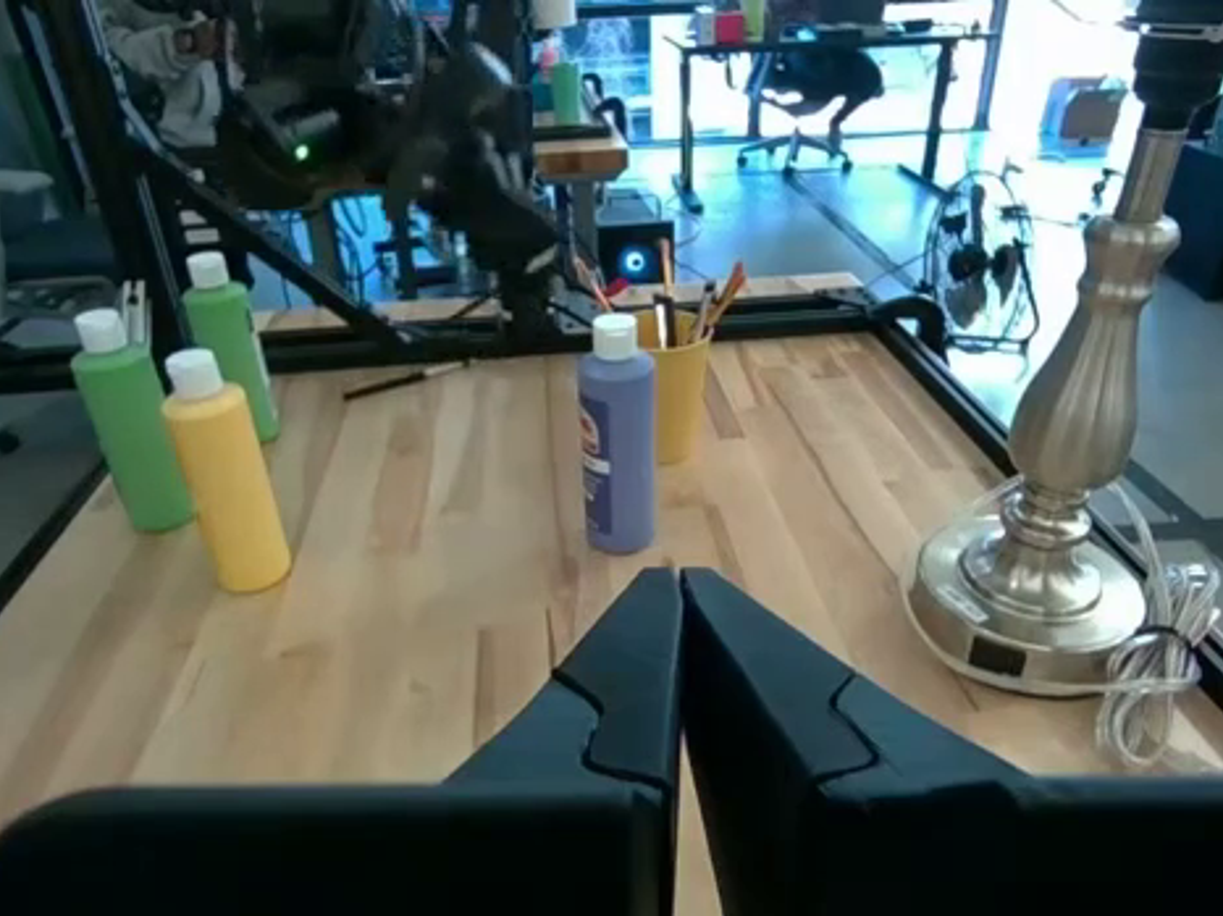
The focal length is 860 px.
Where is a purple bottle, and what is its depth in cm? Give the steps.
Location: (612, 371)
Endpoints: (583, 434), (654, 434)
Span in the image = 654 − 583 = 71 px
Real span ≈ 4.6 cm
Depth = focal length × real span / span in the image = 860 × 4.6 / 71 = 55.7 cm
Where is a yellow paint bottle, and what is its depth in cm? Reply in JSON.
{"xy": [206, 410], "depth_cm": 50.2}
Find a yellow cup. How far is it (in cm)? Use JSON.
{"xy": [683, 363], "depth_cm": 64.1}
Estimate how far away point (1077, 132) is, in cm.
412.4
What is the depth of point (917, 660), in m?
0.496
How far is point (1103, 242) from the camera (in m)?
0.395
